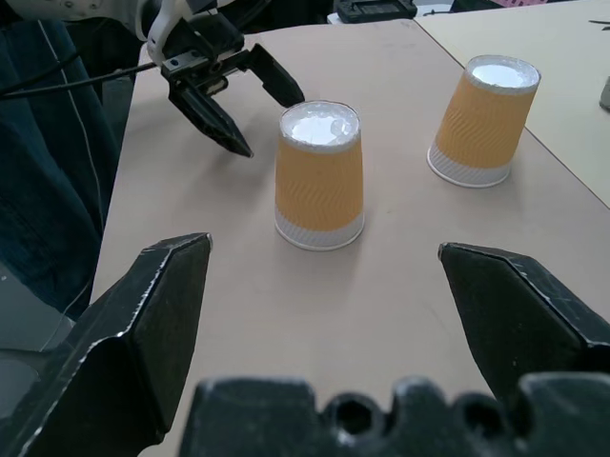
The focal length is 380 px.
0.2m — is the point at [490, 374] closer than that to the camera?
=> Yes.
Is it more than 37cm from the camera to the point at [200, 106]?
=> No.
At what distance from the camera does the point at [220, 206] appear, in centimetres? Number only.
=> 30.4
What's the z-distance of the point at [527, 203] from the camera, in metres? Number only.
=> 0.300
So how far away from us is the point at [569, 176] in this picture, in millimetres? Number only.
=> 321
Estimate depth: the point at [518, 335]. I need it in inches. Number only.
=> 2.8
